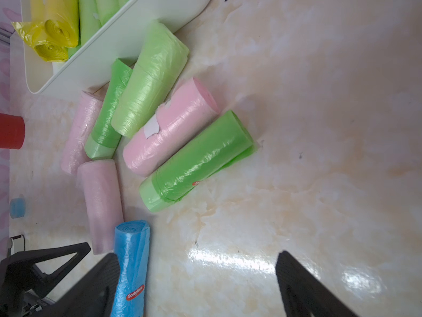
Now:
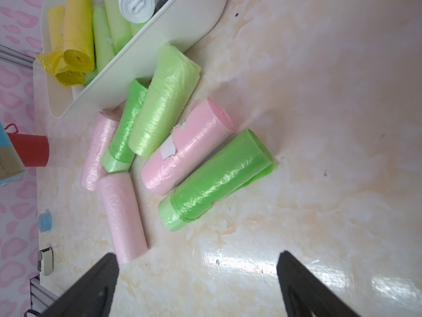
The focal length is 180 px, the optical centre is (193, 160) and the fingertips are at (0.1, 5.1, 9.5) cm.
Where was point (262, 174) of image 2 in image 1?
[243, 156]
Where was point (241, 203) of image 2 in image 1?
[222, 185]
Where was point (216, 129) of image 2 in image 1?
[201, 108]
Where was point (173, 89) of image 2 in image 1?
[159, 67]
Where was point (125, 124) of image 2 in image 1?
[108, 105]
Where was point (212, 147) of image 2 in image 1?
[196, 127]
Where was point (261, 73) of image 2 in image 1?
[247, 58]
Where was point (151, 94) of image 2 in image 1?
[137, 72]
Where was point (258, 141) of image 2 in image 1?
[240, 123]
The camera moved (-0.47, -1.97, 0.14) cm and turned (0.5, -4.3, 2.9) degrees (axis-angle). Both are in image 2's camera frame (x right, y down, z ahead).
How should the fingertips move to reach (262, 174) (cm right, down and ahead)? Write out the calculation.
Match in image 1: (243, 156)
Lens distortion: small
Without the rotation = (243, 156) rotated by (-0.5, 4.3, -2.9) degrees = (258, 155)
Disparity in y = 155 - 174 = -19 px
Pixels from centre = 155 - 160 = -5 px
Depth = (focal length * move down - pixels from centre * move ahead) / disparity = (180 * (-1.97) - (-5) * 0.14) / (-19) = (-354.6 - (-0.7)) / (-19) = -353.9 / (-19) = 18.6 cm
Right of the camera = (x - centre x) * depth / focal length = (262 - 193) * 18.6 / 180 = 7.1 cm
Down from the camera = (y - centre y) * depth / focal length = (174 - 160) * 18.6 / 180 = 1.4 cm
From the fingertips = (right, down, depth) - fingertips = (7.1, 1.4, 18.6) - (0.1, 5.1, 9.5) = (7.0, -3.7, 9.1) cm
Would closing now pinch that exact spot? no
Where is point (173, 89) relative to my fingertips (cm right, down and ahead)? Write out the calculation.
Match in image 1: (159, 67)
Lens distortion: small, but non-square pixels can throw off triangulation
Depth by eye ≈ 22.1 cm
Right of the camera ≈ -2.5 cm
Down from the camera ≈ -8.2 cm
From the fingertips = (right, down, depth) - fingertips = (-2.5, -8.2, 22.1) - (0.1, 5.1, 9.5) = (-2.6, -13.3, 12.6) cm
Would closing now pinch that exact spot? no
